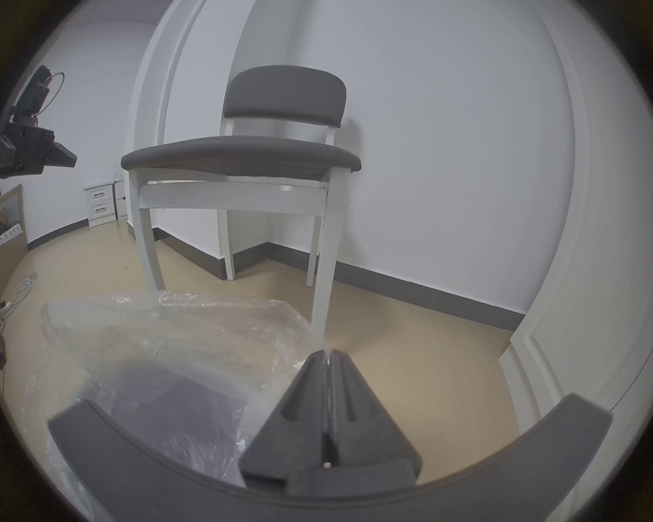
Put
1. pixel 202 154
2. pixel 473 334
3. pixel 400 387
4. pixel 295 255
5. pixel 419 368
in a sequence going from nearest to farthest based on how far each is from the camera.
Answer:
pixel 202 154 → pixel 400 387 → pixel 419 368 → pixel 473 334 → pixel 295 255

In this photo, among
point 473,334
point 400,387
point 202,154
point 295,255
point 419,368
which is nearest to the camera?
point 202,154

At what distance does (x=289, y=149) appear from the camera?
178 millimetres

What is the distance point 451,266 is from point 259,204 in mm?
662

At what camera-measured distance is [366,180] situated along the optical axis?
1.968 feet

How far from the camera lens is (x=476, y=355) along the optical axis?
42.4 cm

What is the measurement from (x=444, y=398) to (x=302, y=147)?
0.574m

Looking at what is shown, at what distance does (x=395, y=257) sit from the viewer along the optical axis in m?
0.650

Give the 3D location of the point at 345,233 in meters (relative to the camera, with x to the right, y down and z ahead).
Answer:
(0.076, -0.116, 0.703)

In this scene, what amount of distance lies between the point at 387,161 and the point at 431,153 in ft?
0.501

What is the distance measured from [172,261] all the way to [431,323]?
3.921 feet

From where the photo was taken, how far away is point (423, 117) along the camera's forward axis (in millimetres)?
444

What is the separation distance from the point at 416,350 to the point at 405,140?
680 millimetres

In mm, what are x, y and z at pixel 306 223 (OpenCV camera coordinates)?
(-86, -168, 751)

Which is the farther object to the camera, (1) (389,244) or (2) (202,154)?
(1) (389,244)

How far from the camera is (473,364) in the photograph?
39.6 cm

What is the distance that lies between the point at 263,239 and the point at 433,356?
0.833 m

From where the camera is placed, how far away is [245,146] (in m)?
0.170

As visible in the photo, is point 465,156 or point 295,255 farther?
point 295,255

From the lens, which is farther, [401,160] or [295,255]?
[295,255]

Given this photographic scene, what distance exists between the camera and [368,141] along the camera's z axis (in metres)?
0.547

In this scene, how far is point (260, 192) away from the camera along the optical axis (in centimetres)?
21.8

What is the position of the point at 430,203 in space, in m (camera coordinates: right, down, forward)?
(0.357, -0.204, 0.540)
